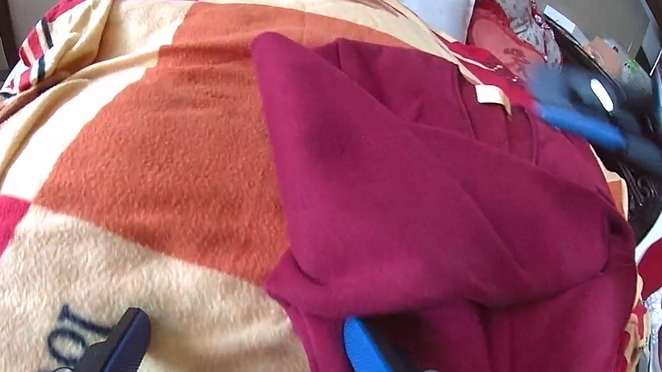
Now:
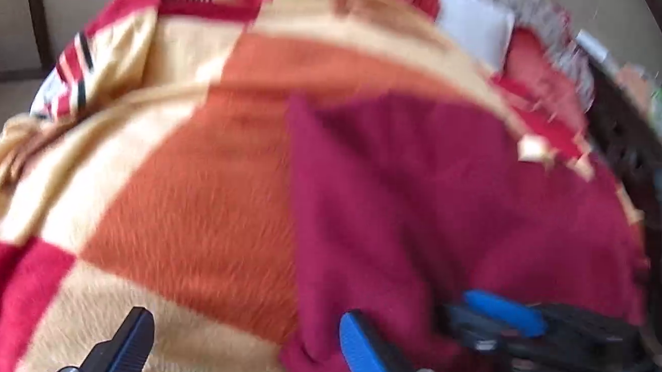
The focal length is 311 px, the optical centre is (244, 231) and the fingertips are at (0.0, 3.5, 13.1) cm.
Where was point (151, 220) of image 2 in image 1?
[99, 164]
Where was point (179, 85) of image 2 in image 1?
[132, 53]
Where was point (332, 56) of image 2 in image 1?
[279, 20]
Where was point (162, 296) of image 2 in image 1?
[108, 230]
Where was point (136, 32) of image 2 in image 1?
[93, 11]
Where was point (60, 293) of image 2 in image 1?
[14, 237]
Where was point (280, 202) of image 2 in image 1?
[223, 141]
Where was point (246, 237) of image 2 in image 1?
[189, 173]
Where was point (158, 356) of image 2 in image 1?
[107, 289]
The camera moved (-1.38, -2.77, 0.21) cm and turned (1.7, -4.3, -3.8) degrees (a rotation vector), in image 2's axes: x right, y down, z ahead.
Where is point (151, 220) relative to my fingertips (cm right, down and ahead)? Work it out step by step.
Same point in image 1: (99, 164)
Lens distortion: too large to triangulate
Estimated depth ~ 13.9 cm
Right of the camera = (x - centre x) * depth / focal length = (151 - 244) * 13.9 / 311 = -4.2 cm
Down from the camera = (y - centre y) * depth / focal length = (220 - 231) * 13.9 / 311 = -0.5 cm
From the fingertips = (right, down, depth) - fingertips = (-4.2, -0.5, 13.9) - (0.0, 3.5, 13.1) = (-4.2, -4.0, 0.8) cm
Is that point where the fingertips would close? no
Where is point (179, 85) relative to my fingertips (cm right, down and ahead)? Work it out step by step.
Same point in image 1: (132, 53)
Lens distortion: too large to triangulate
Estimated depth ~ 19.9 cm
Right of the camera ~ -4.5 cm
Down from the camera ~ -10.3 cm
From the fingertips = (right, down, depth) - fingertips = (-4.5, -10.3, 19.9) - (0.0, 3.5, 13.1) = (-4.5, -13.8, 6.8) cm
Is that point where the fingertips would close? no
